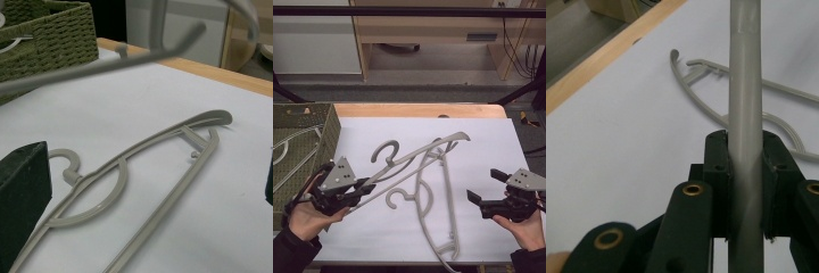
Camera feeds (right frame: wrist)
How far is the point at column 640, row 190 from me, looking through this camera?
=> 31.7 cm.
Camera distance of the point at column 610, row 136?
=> 38.2 cm.
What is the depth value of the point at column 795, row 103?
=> 32.8 cm.
